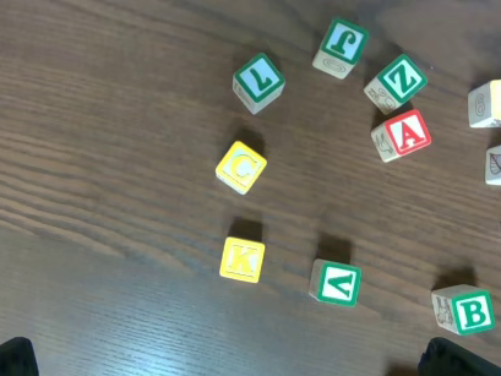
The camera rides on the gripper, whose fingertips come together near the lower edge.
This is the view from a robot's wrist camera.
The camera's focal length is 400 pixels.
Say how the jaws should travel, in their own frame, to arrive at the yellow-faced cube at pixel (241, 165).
Right: 1.3 cm / down: 2.4 cm / forward: 22.1 cm.
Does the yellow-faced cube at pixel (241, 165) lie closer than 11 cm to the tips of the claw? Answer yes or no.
No.
